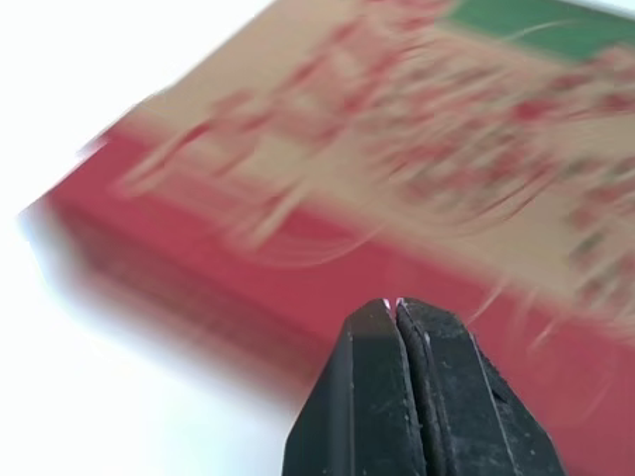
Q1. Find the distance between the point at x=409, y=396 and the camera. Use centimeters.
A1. 6.6

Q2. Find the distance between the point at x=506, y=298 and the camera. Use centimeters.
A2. 14.2

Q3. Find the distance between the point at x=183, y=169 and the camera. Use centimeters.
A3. 17.8

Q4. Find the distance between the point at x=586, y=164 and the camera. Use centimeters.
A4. 17.3

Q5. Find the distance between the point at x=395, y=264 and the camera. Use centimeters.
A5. 15.1

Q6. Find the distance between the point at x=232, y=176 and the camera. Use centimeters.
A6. 17.7

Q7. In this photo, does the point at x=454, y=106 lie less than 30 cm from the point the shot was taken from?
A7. Yes

